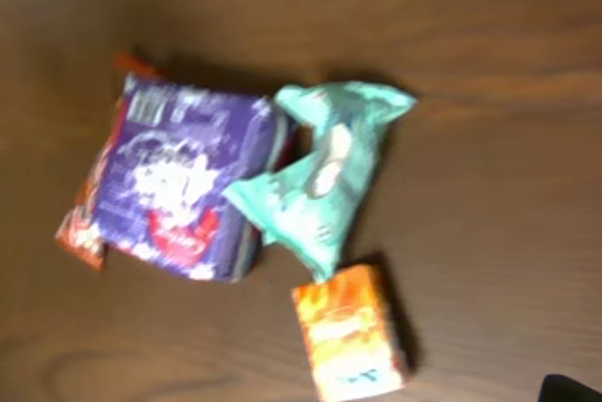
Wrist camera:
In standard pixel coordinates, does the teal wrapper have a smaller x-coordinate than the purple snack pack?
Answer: no
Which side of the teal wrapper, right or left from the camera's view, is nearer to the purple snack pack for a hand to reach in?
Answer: left
